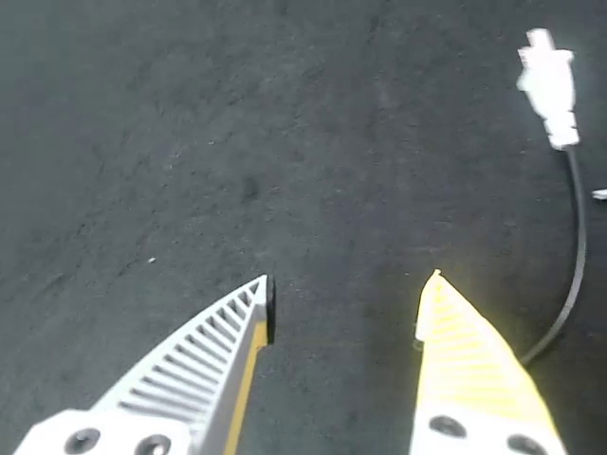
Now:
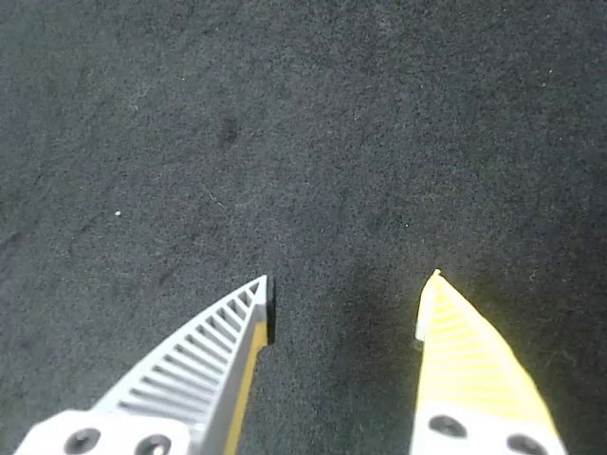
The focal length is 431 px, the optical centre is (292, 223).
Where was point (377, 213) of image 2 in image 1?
[380, 263]
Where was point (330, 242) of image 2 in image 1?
[339, 287]
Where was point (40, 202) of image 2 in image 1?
[82, 249]
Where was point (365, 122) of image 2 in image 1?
[369, 182]
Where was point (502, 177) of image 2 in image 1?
[489, 232]
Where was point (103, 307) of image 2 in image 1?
[136, 344]
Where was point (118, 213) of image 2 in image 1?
[151, 260]
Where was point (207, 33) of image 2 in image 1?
[231, 104]
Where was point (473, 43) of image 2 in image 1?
[461, 115]
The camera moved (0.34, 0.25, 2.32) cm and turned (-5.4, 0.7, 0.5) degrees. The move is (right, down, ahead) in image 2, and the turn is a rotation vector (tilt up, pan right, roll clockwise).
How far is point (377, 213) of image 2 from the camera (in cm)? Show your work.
Match in image 1: (380, 263)
Lens distortion: small
Corrected for the turn = (380, 263) rotated by (5.4, -0.7, -0.5) degrees = (374, 221)
Shift in y = 221 - 213 = 8 px, too small to triangulate
Depth by eye: about 16.0 cm
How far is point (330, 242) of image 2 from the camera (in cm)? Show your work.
Match in image 1: (339, 287)
Lens distortion: small
Corrected for the turn = (339, 287) rotated by (5.4, -0.7, -0.5) degrees = (334, 245)
Shift in x = 334 - 330 = 4 px, too small to triangulate
Depth by eye: about 16.0 cm
